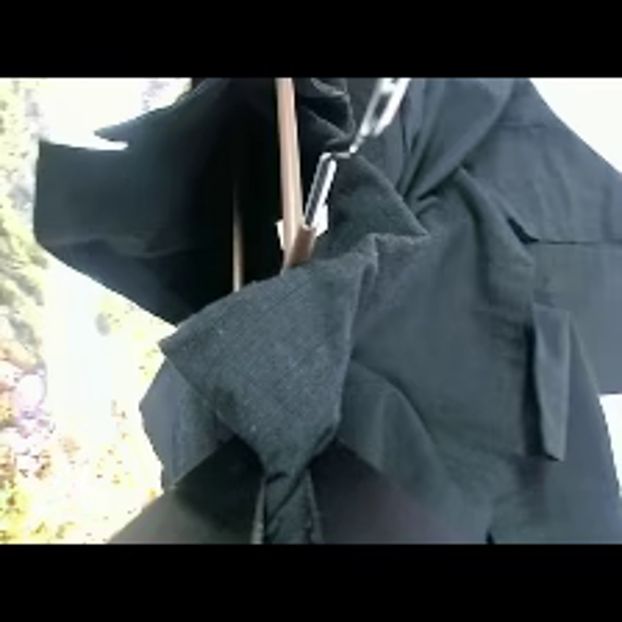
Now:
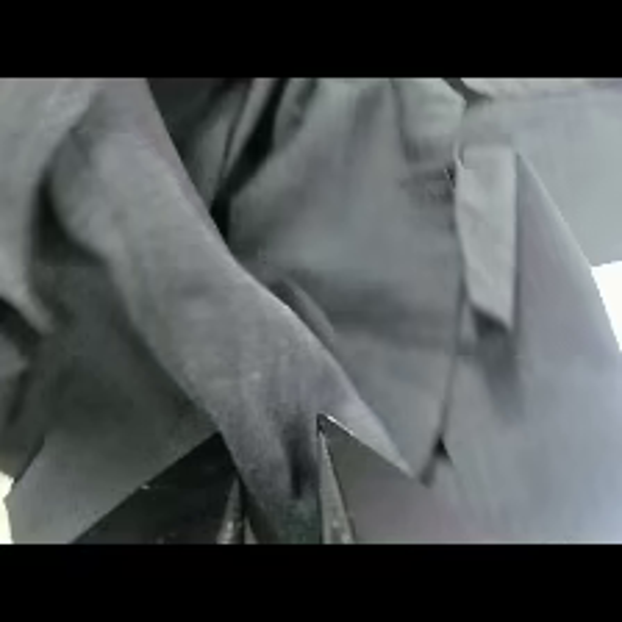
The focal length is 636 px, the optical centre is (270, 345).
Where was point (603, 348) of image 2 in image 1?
[609, 474]
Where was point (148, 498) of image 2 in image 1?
on the gripper
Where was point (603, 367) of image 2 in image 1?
[607, 488]
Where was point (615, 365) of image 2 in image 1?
[614, 487]
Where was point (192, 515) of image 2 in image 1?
on the gripper
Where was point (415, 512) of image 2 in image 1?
on the gripper
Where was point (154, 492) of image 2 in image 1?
on the gripper
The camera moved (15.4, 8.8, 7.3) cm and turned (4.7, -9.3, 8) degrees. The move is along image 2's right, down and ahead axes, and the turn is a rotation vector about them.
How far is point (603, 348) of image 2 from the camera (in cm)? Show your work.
Match in image 1: (609, 474)
Lens distortion: small
Without the rotation = (609, 474) rotated by (-4.7, 9.3, -8) degrees = (785, 484)
Shift in x = 785 - 603 = 182 px
Pixels from centre = 785 - 270 = 515 px
Depth = (focal length * move right - pixels from centre * move ahead) / shift = (636 * 15.4 - 515 * 7.3) / 182 = (9794.4 - 3759.5) / 182 = 6034.9 / 182 = 33.2 cm
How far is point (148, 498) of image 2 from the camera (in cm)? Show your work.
Match in image 1: it moves with the camera, so can't triangulate
Estimated depth: about 13.3 cm
